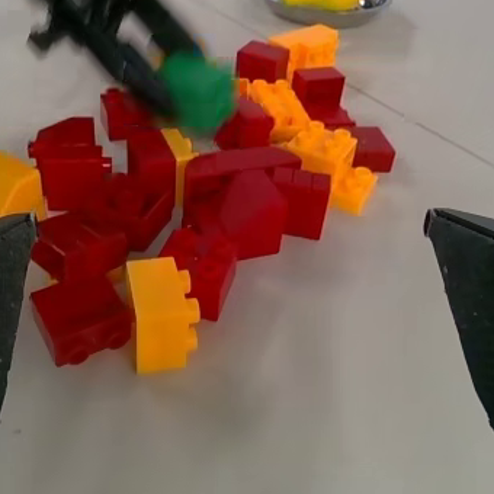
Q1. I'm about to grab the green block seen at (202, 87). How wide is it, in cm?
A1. 3.4

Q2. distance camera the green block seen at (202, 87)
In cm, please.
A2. 30.7

